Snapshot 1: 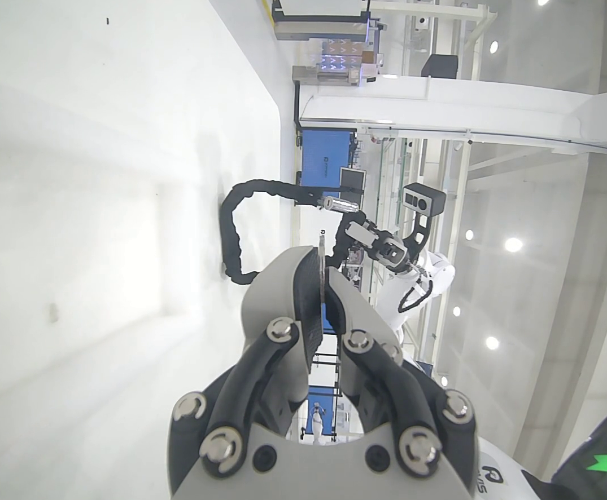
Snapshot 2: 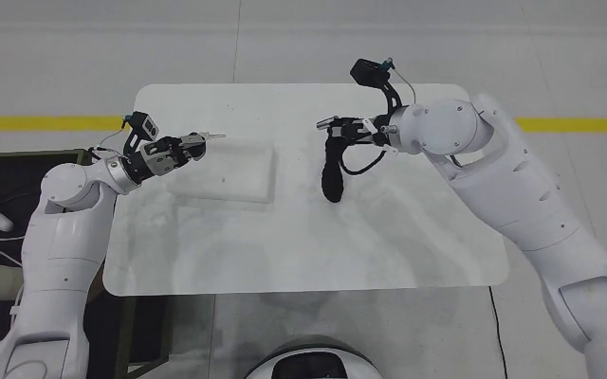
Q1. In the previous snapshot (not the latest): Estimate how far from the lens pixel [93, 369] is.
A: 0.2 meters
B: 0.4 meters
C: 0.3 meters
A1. A

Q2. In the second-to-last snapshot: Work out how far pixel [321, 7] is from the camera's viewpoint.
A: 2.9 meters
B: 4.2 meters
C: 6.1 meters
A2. A

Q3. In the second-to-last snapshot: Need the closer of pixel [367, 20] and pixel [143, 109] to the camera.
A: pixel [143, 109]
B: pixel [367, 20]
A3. A

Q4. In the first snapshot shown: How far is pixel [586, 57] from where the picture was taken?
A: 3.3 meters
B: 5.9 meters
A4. A

